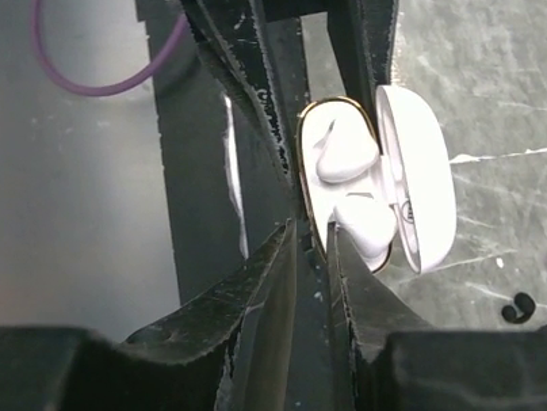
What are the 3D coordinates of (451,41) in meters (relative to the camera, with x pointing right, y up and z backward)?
(0.144, 0.133, -0.412)

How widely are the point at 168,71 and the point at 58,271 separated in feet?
0.563

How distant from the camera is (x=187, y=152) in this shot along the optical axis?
1.357 feet

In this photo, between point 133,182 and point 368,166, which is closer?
point 368,166

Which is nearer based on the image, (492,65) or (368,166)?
(368,166)

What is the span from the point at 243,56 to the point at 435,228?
0.071 m

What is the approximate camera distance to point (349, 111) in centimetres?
15.2

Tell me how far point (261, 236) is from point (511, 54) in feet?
0.816

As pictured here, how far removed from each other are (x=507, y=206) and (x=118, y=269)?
30.6 cm

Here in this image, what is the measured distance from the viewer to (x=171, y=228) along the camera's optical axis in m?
0.415

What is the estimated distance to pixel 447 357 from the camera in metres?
0.033

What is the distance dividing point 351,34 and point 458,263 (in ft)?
0.992

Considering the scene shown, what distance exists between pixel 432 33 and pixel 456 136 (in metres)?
0.086

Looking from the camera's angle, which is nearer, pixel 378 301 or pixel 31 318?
pixel 378 301

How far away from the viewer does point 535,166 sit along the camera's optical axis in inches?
16.17

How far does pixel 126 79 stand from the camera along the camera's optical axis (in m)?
0.394

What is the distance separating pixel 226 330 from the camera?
3.21 inches

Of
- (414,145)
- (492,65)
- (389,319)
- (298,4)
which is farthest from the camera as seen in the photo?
(492,65)

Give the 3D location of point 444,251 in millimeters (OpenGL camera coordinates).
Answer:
(46, -12, -139)

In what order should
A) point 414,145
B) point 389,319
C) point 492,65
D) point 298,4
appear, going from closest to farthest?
1. point 389,319
2. point 414,145
3. point 298,4
4. point 492,65

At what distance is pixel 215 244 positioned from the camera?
41.4 centimetres

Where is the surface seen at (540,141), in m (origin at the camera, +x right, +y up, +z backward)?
(0.217, 0.051, -0.410)

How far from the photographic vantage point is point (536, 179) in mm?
411
